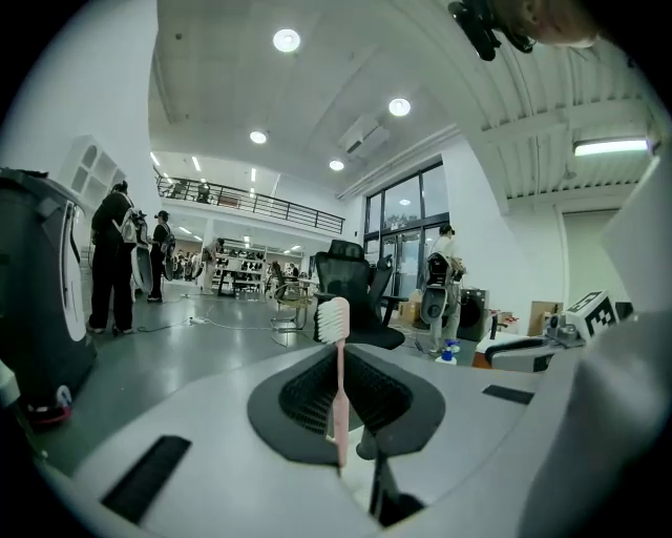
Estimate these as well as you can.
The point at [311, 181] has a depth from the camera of 6.172 m.
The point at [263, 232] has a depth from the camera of 5.310 m.
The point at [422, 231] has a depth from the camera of 4.200 m.
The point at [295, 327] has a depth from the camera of 2.263 m.
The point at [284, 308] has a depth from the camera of 3.363 m.
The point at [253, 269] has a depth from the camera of 5.151 m.
